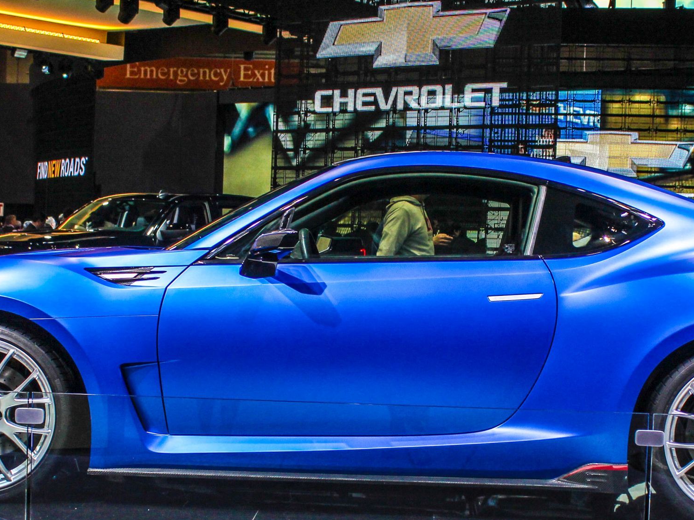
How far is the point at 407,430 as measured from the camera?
9.08ft

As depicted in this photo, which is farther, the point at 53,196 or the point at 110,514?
the point at 53,196

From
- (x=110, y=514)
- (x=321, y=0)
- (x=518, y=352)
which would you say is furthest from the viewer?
(x=321, y=0)

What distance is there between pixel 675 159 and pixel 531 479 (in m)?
15.7

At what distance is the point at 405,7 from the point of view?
417 inches

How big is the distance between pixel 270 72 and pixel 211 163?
5.71 m

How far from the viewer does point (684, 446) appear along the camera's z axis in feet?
8.85

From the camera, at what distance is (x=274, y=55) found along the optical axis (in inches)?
1012

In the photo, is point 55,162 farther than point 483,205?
Yes

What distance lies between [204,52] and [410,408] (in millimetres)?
23468

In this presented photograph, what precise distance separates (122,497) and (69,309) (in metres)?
0.84

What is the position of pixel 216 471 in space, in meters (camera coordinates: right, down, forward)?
(-0.41, 0.67, 2.99)

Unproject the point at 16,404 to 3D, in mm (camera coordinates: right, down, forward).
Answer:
(-1065, 470, 3100)

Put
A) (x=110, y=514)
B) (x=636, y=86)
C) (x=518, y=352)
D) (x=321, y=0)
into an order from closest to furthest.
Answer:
(x=110, y=514) < (x=518, y=352) < (x=321, y=0) < (x=636, y=86)

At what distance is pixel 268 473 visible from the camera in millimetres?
2946

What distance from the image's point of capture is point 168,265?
10.8ft

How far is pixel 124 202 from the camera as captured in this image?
10500mm

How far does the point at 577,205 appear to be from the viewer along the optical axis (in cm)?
329

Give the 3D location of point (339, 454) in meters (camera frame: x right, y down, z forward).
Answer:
(-0.02, 0.59, 2.88)

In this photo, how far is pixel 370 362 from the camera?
311 cm

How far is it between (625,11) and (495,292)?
18510 mm

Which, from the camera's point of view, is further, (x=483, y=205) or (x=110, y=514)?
(x=483, y=205)

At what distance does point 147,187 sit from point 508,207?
1776 cm
